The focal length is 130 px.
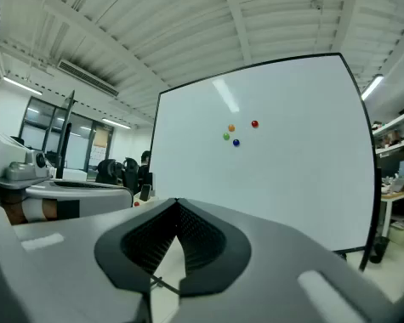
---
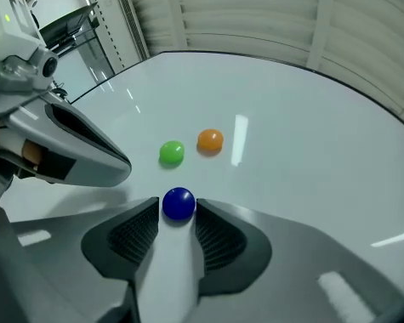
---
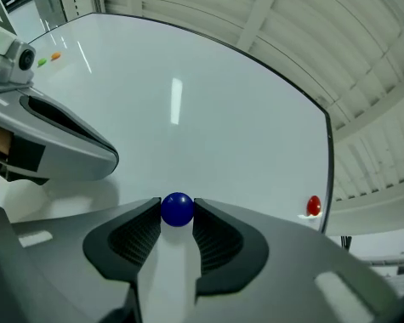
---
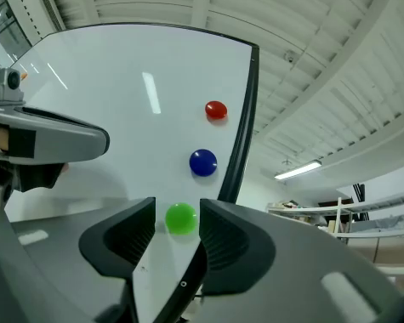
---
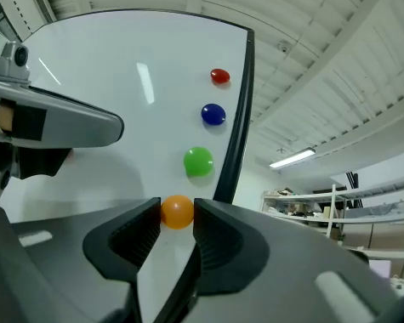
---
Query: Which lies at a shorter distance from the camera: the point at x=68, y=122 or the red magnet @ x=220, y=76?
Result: point at x=68, y=122
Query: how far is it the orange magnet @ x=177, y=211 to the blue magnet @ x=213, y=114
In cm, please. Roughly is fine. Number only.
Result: 11
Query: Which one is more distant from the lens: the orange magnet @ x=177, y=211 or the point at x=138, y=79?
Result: point at x=138, y=79
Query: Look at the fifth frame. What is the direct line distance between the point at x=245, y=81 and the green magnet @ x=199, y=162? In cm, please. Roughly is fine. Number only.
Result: 15
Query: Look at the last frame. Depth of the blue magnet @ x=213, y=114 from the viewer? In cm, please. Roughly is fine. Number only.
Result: 14
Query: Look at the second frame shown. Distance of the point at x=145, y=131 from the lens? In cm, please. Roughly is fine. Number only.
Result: 18
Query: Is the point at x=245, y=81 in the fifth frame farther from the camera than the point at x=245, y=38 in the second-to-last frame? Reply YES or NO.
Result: NO
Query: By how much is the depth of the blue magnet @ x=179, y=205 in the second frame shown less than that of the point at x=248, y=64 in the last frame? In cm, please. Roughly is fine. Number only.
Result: 8
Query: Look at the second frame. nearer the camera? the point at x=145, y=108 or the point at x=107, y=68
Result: point at x=145, y=108
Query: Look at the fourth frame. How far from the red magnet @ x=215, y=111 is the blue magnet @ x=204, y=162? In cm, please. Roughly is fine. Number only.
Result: 6
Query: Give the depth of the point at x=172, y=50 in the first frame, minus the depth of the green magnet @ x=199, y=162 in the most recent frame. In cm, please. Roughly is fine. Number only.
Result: 132
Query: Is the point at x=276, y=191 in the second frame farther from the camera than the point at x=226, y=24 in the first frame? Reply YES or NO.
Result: NO
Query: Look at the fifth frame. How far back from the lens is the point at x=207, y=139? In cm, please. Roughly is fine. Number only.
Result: 14
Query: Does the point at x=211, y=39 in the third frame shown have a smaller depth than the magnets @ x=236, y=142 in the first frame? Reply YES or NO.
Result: YES
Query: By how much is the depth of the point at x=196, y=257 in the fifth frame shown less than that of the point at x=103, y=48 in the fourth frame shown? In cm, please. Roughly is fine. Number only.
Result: 5
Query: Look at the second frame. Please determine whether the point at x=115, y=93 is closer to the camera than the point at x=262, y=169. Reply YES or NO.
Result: NO
